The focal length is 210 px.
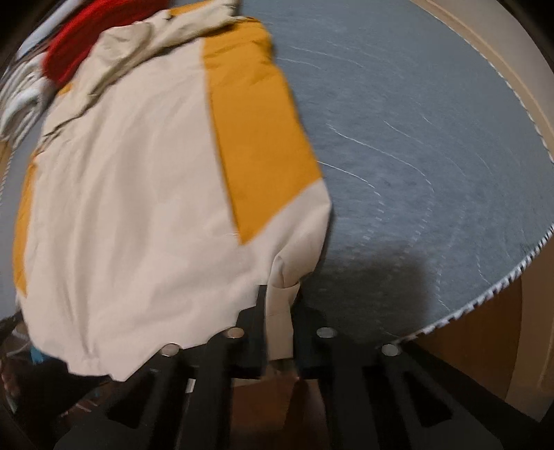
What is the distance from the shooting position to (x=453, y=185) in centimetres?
13.3

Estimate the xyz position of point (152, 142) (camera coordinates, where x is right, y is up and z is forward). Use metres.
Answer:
(-0.119, 0.086, 0.163)

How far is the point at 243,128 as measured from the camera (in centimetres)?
14.3

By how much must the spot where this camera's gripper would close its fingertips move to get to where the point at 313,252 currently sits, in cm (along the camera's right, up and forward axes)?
(2.1, 2.5, 0.1)

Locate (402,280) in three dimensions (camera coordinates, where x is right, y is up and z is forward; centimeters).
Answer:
(8.6, -3.2, 12.6)

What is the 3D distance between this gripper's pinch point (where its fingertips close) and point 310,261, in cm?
2.7

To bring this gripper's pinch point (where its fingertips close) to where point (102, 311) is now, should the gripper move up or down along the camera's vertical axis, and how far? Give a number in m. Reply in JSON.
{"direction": "down", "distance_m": 0.035}

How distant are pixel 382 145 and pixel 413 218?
0.203ft

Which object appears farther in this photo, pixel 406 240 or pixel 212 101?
pixel 212 101

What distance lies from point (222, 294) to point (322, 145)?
0.13 meters

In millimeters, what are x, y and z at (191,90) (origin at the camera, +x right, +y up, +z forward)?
(-91, 151, 174)

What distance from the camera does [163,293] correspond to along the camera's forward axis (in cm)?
13.4

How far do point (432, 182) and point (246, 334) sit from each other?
6.71 inches

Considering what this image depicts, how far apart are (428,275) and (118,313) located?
9.75 inches

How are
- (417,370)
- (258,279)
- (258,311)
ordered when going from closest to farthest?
(417,370), (258,311), (258,279)

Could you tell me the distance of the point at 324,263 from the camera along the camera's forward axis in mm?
133

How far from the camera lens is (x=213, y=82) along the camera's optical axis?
0.526 ft

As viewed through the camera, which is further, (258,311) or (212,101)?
(212,101)

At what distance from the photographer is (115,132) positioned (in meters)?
0.16

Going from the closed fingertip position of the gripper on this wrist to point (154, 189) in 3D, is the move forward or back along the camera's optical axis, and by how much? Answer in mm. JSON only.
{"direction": "forward", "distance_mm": 23}

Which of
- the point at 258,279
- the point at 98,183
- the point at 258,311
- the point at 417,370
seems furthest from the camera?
the point at 98,183

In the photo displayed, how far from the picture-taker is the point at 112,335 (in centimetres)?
13.1

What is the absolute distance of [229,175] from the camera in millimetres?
141

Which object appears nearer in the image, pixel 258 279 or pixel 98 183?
pixel 258 279

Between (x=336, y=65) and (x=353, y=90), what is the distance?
45mm

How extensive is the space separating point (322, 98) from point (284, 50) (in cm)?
9.9

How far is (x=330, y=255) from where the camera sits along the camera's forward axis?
134mm
